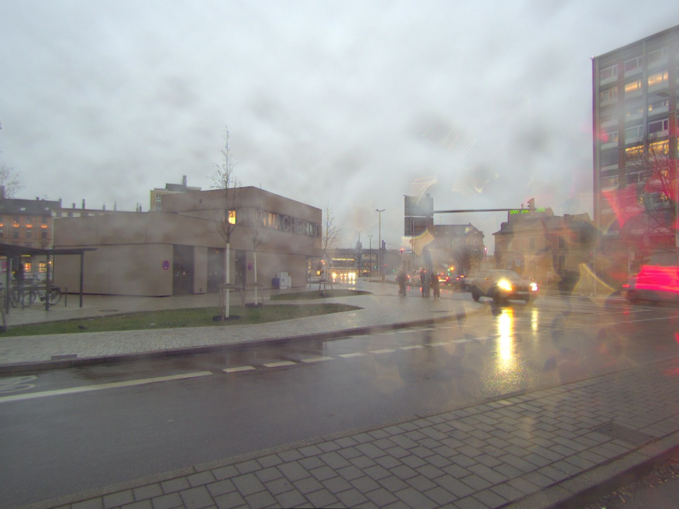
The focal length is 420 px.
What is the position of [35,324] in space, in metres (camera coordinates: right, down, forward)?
(-9.08, 2.02, 11.96)

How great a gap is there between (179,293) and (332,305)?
10.1 metres

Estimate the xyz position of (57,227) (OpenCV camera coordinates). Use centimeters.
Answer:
(-1788, -164, 2548)

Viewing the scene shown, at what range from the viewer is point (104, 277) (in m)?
23.8

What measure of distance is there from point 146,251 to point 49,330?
13175mm

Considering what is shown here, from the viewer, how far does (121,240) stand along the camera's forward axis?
76.9 ft

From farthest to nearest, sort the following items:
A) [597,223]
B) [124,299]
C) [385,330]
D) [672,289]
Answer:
[597,223], [672,289], [124,299], [385,330]

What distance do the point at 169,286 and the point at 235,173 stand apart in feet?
39.9

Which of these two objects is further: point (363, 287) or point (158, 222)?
point (363, 287)

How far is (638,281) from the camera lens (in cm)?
2374

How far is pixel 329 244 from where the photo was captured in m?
26.3

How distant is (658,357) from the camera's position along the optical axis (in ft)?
21.3

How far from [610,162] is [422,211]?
63893 mm

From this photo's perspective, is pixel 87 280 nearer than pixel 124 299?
No

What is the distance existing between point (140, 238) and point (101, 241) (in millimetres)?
3381

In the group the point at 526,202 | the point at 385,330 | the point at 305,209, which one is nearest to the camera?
the point at 385,330

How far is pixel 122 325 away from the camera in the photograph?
11.1 metres

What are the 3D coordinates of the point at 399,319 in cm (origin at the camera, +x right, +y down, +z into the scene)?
(164, 172, 1155)

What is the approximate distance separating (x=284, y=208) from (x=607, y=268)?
168ft

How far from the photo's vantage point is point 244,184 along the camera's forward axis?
31.2m

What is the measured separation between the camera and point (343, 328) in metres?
10.0

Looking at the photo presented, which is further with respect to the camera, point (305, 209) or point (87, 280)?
point (305, 209)

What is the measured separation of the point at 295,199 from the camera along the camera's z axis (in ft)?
124
